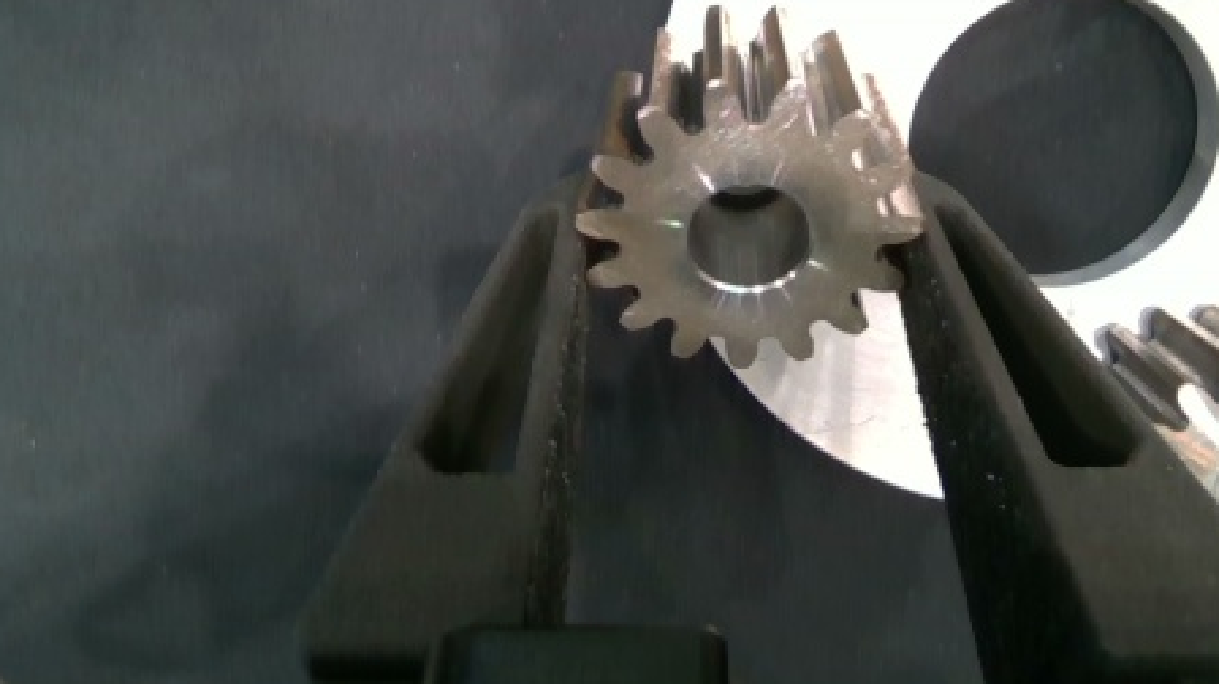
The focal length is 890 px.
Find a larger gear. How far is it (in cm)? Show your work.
Location: (766, 199)
Edges: (703, 346), (809, 46)
Size in the image = √((809 - 703)² + (346 - 46)²) = 318 px
Real size ≈ 4.3 cm
Depth = focal length · real size / size in the image = 890 · 4.3 / 318 = 12.0 cm
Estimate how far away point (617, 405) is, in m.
0.174
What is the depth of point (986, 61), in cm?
14.8
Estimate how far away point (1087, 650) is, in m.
0.064
